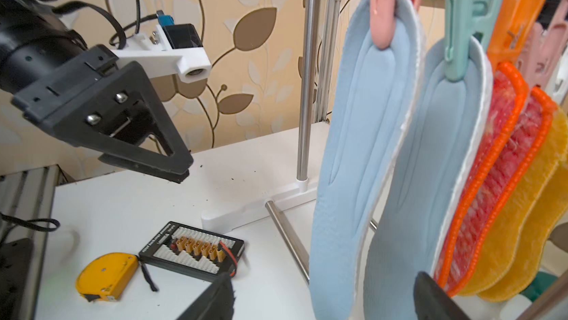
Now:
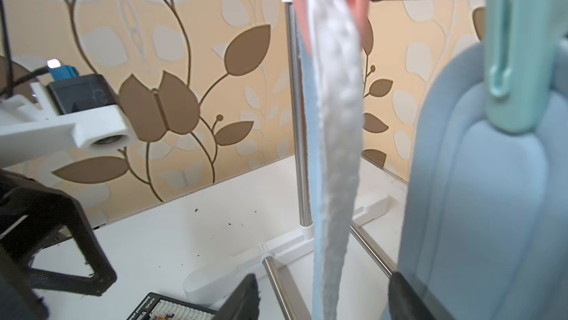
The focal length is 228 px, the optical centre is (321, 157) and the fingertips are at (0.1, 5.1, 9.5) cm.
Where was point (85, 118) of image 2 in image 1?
[187, 53]
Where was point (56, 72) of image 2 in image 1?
[163, 19]
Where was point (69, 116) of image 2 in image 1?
[178, 50]
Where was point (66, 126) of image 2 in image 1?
[176, 57]
